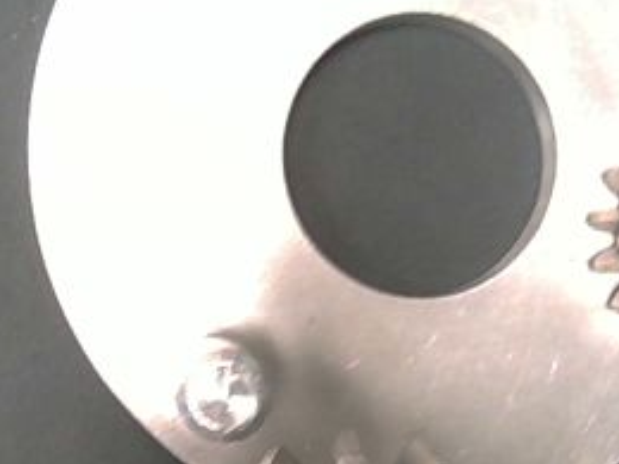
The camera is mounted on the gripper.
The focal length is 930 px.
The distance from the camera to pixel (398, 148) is 17.5 centimetres.
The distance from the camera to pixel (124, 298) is 16.0 centimetres.
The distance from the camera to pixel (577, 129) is 17.4 centimetres.
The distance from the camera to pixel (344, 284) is 16.7 centimetres.
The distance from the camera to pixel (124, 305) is 16.0 centimetres.
